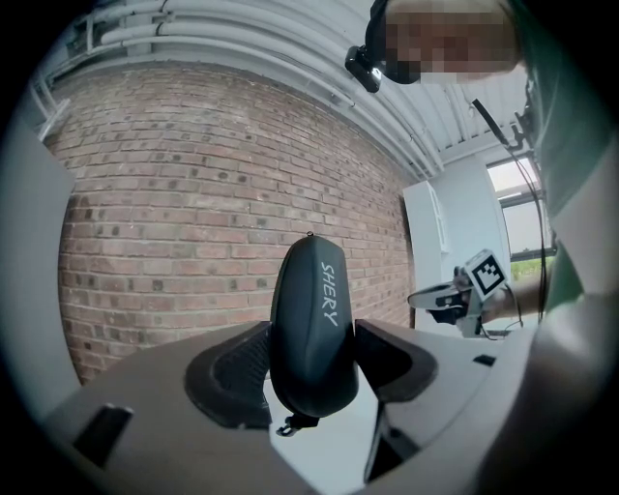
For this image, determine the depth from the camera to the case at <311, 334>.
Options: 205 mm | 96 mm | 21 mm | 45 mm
96 mm

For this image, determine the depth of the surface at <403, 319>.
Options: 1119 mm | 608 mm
1119 mm

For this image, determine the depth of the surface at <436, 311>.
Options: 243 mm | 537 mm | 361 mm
243 mm

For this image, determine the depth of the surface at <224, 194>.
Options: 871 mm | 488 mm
488 mm

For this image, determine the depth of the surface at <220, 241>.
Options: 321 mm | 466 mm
466 mm

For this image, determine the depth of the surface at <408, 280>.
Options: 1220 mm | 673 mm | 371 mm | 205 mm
1220 mm

